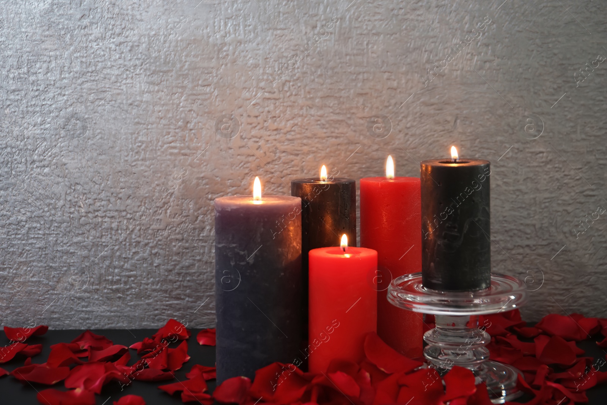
The range from the camera to the red rose petal at (94, 376) is 0.649 m.
The straight-line distance between the dark brown pillar candle at (323, 217) and the black pillar candle at (257, 283) is 0.095 m.
A string stretched from the scattered rose petal at (41, 373) to the orange-red pillar candle at (393, 251) would measure 0.341 m.
Relative to the camera, the black pillar candle at (257, 283) sits at a depth of 0.649 m.
Pixel (200, 26) sits 0.798 m from the camera.
The image puts the scattered rose petal at (41, 373) at a depth of 0.656 m.
